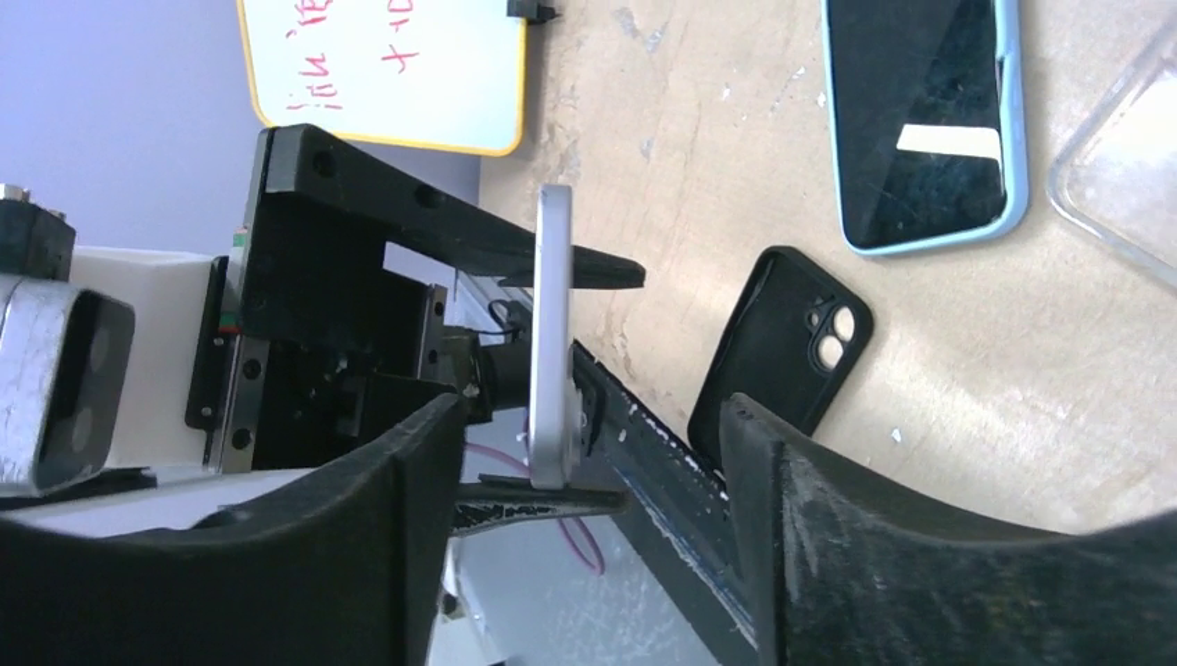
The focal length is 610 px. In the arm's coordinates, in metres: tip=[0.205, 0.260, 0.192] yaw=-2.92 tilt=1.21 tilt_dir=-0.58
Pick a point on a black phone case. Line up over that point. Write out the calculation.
Black phone case: pixel (766, 366)
Going straight down, the gripper lands at: (1000, 347)
Offset right in the picture ≈ -0.120 m
Offset up in the picture ≈ -0.028 m
Picture right, in the arm's axes = (cos(yaw), sin(yaw)) = (cos(-2.92), sin(-2.92)) = (-0.976, -0.220)
Picture up, in the arm's axes = (-sin(yaw), cos(yaw)) = (0.220, -0.976)
Move = offset right · picture right + offset up · picture up = -0.120 · (-0.976, -0.220) + (-0.028) · (0.220, -0.976) = (0.111, 0.054) m
New position = tip + move = (0.205, 0.260) + (0.111, 0.054) = (0.316, 0.314) m
Length of the move = √(0.111² + 0.054²) = 0.123 m
Already lined up (within 0.02 m)? 0.123 ≥ 0.02, so no
